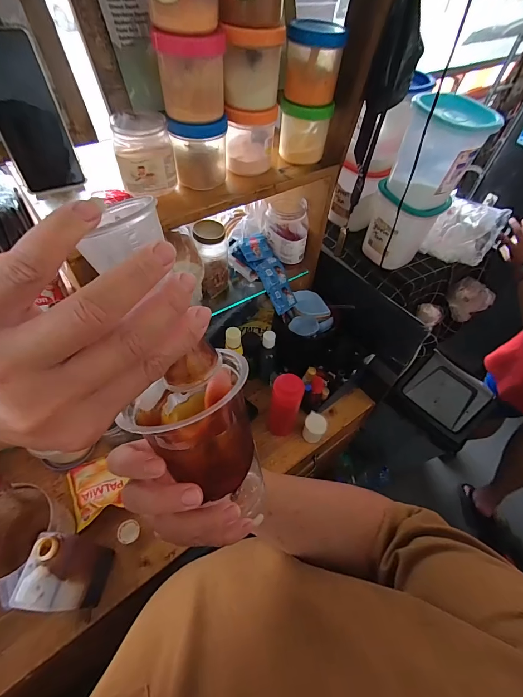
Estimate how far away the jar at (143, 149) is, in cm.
48.0
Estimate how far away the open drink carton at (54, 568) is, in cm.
52.8
